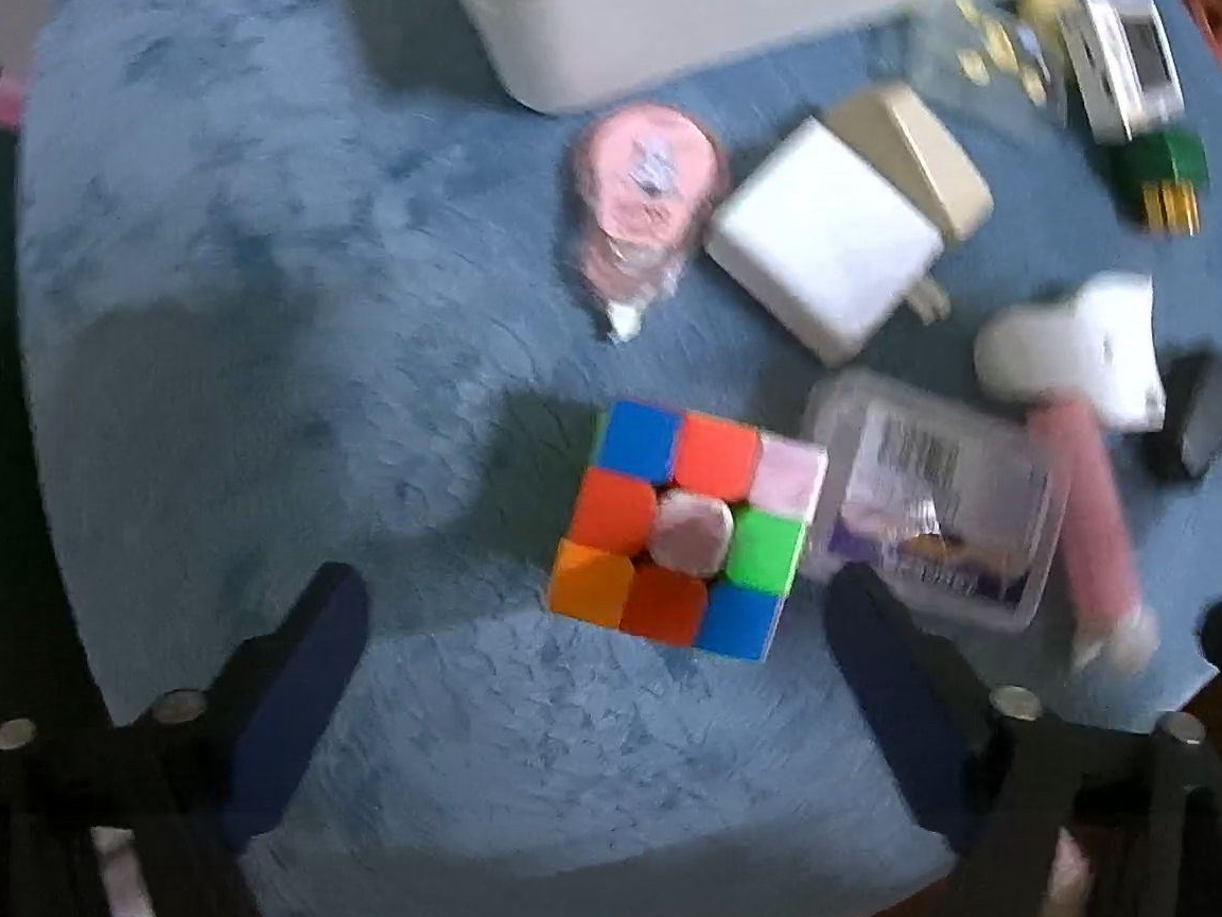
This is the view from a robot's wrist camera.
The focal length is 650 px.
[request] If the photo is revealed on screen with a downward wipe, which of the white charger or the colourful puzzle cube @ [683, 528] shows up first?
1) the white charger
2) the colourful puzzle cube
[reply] 1
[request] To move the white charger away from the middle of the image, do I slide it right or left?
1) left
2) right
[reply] 2
